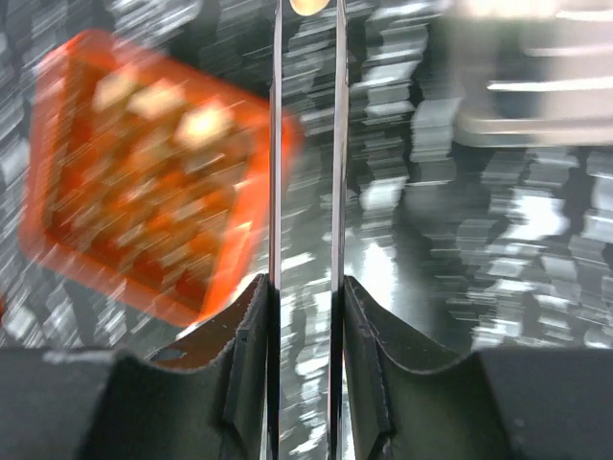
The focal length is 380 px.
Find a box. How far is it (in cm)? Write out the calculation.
Pixel: (144, 173)
Opposite edges: (31, 130), (262, 231)
Apparent span = √((262 − 31)² + (231 − 130)²) = 252 px
True span ≈ 20.5 cm
Distance from the camera = focal length × true span ÷ apparent span = 380 × 20.5 ÷ 252 = 30.9 cm
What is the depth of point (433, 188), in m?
0.312
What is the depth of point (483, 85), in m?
0.284
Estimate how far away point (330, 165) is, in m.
0.322
